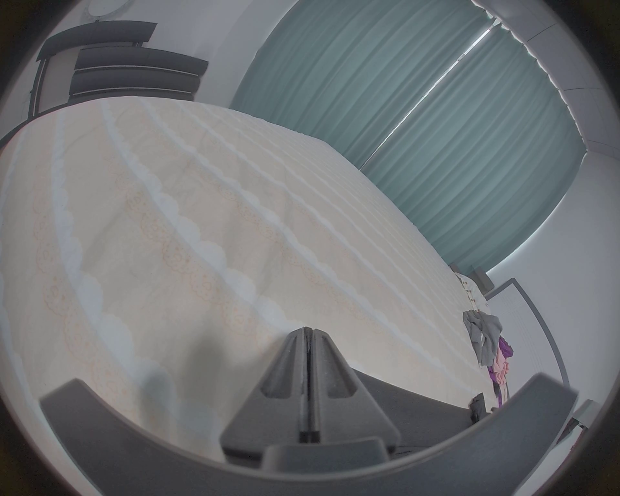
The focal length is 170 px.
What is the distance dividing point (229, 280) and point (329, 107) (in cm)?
170.3

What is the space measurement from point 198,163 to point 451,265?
2.017 meters

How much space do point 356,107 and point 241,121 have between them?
1.311 meters

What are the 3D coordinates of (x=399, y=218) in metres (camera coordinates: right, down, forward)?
(0.446, -0.142, 0.760)

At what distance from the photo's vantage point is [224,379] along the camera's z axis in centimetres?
6.8

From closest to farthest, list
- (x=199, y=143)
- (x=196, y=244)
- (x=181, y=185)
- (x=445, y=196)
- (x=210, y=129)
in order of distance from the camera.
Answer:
(x=196, y=244), (x=181, y=185), (x=199, y=143), (x=210, y=129), (x=445, y=196)

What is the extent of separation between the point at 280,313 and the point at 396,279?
235 mm

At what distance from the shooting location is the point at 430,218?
1302mm

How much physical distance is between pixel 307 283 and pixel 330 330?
0.149 ft

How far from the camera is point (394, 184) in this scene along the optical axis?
130.5 cm

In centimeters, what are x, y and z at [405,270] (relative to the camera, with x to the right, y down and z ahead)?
(20.7, 4.9, 33.0)

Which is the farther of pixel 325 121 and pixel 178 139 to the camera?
pixel 325 121

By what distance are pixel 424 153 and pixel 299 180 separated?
142.1 centimetres

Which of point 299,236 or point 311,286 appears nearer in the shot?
point 311,286

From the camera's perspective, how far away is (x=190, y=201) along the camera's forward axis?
0.123 meters

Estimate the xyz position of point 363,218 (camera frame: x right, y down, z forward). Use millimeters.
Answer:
(122, -66, 362)

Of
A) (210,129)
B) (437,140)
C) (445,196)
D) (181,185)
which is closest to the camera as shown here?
(181,185)

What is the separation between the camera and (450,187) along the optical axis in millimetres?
1120

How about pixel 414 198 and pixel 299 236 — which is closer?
pixel 299 236

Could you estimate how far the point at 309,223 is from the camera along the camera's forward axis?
21.3 centimetres

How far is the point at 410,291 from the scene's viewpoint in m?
0.278

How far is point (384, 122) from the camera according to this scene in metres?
1.117

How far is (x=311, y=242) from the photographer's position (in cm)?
19.0
